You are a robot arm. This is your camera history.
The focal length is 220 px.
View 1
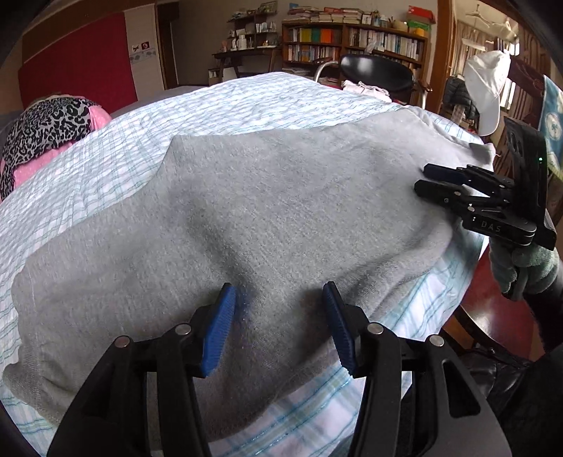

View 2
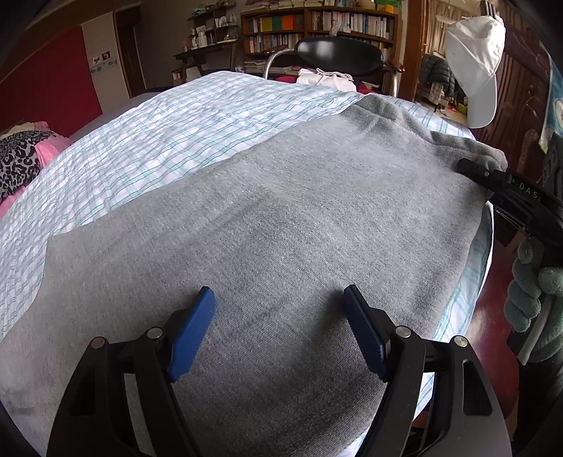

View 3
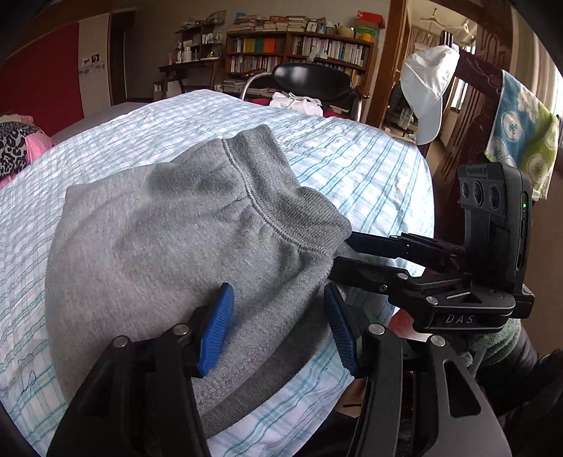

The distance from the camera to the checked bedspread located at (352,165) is 315 mm.
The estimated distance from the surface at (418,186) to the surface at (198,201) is 332 mm.
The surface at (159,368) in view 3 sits 51 mm from the camera.
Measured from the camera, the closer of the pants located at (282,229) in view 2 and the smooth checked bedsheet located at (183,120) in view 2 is the pants.
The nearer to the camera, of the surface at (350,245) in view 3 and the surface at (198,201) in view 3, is the surface at (198,201) in view 3.
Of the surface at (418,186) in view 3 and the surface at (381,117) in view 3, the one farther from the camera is the surface at (381,117) in view 3.
